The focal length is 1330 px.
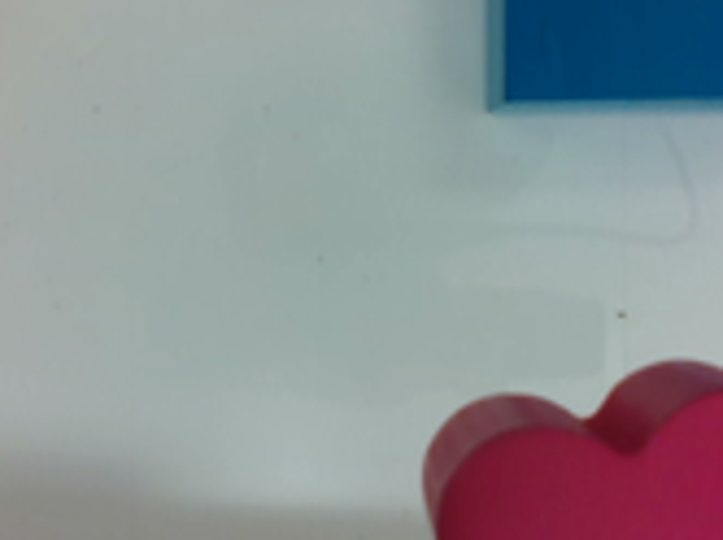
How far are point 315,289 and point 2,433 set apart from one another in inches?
3.07

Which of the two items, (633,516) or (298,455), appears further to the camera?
(298,455)

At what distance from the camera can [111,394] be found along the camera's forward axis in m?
0.30

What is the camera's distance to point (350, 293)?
1.000 feet

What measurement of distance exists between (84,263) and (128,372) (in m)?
0.03

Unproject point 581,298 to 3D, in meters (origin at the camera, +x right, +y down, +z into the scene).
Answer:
(0.051, 0.007, 0.307)

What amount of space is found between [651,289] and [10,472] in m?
0.15

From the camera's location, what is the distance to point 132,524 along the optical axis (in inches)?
11.93

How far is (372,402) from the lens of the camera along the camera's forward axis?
1.002 ft

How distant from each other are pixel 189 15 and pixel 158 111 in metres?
0.02

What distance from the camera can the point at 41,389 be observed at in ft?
0.99

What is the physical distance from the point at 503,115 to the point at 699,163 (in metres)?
0.05

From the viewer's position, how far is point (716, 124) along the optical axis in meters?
0.31

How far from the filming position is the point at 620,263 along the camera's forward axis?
0.31m

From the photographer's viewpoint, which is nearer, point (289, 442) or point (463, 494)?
point (463, 494)

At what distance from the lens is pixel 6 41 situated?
0.30m

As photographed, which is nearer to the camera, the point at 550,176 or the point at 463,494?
the point at 463,494

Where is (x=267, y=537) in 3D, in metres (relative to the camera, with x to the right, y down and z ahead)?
(-0.021, 0.061, 0.305)

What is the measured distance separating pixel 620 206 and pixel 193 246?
0.10m

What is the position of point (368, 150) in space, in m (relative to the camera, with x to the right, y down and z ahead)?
(0.001, -0.027, 0.304)

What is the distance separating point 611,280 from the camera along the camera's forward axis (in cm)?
30.8
